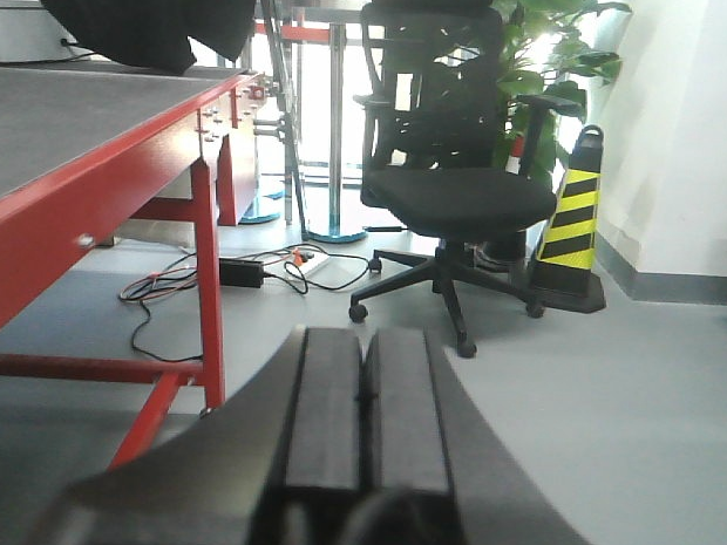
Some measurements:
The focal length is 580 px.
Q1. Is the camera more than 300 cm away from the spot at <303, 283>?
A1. No.

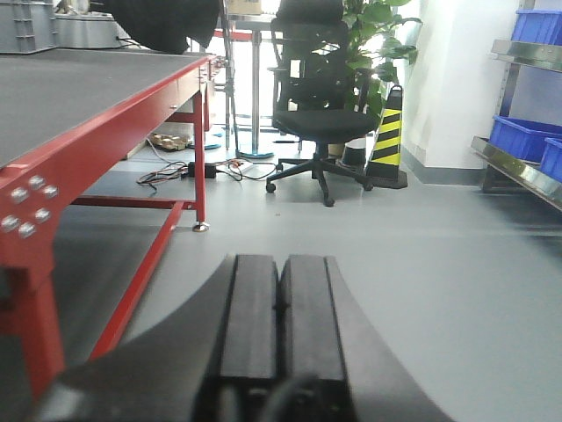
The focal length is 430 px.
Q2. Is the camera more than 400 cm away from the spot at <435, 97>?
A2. No.

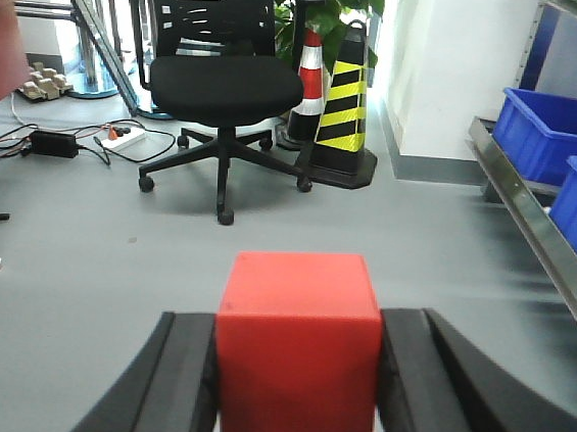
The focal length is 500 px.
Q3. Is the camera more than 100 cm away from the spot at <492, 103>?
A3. Yes.

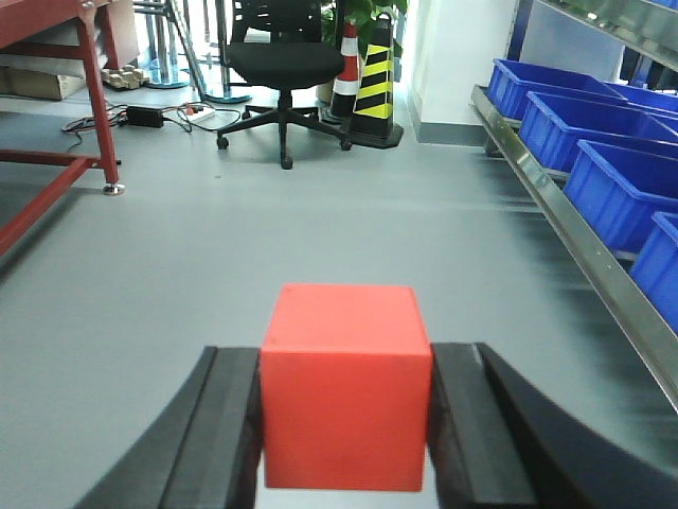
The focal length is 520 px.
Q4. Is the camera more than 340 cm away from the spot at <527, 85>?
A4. No.

